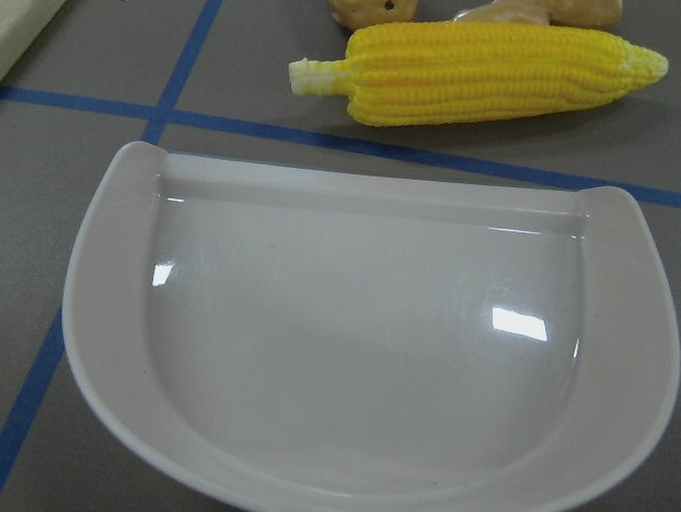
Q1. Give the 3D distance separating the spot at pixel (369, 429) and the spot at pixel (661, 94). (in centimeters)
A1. 27.0 cm

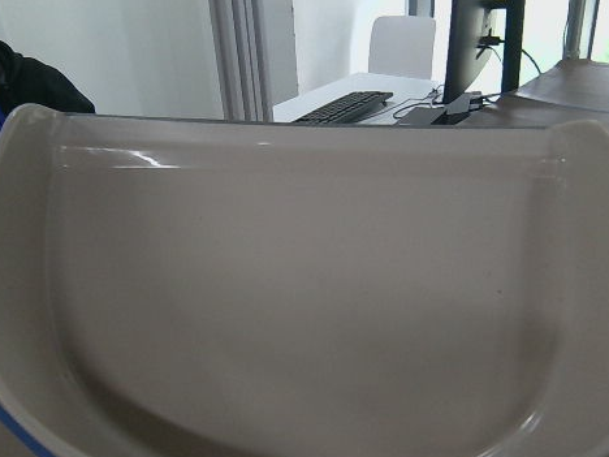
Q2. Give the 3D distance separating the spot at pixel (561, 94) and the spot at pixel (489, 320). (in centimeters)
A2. 131.0 cm

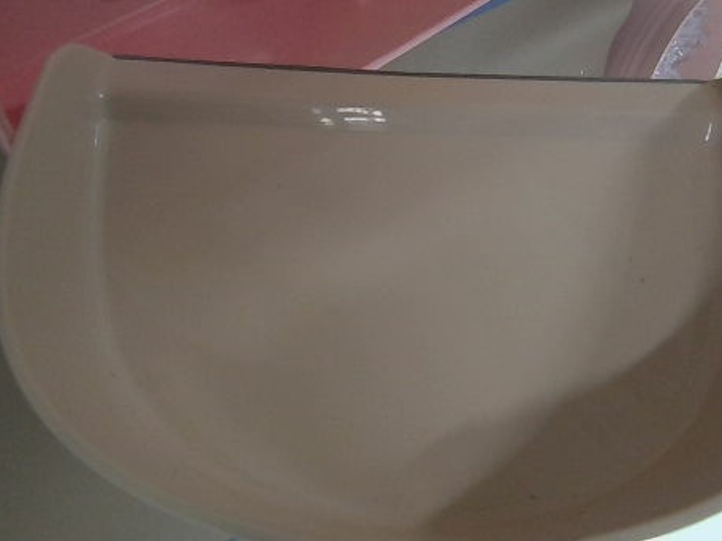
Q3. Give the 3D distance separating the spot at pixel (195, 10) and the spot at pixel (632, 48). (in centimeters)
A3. 48.6 cm

